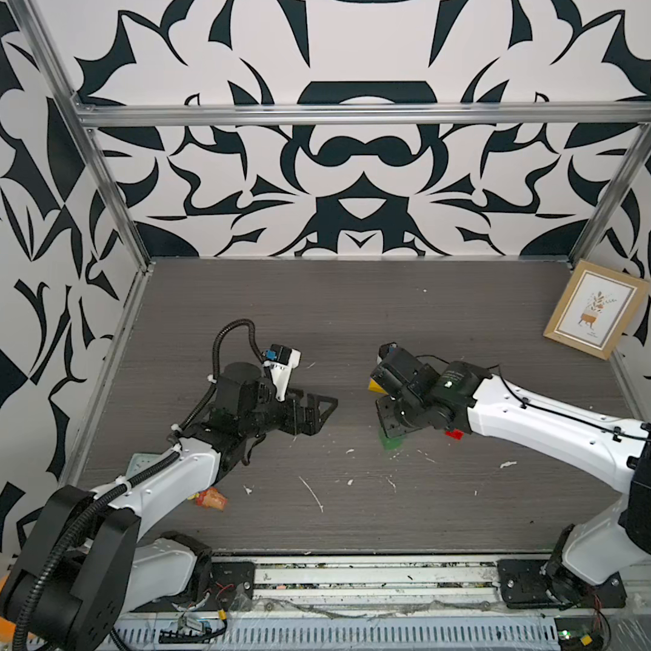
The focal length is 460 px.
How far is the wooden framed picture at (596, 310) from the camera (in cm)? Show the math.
Edges: (580, 350), (613, 269)
Physical size: about 19.1 cm
Size in the image = sqrt((613 - 580)^2 + (350 - 269)^2) = 87 px
Distance from the camera = focal length * physical size / size in the image = 460 * 19.1 / 87 = 101.0 cm
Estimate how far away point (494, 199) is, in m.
1.131
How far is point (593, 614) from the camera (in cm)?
73.0
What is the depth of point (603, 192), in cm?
111.5
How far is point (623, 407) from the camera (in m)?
0.973
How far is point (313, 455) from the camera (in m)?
0.901
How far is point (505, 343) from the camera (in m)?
1.052
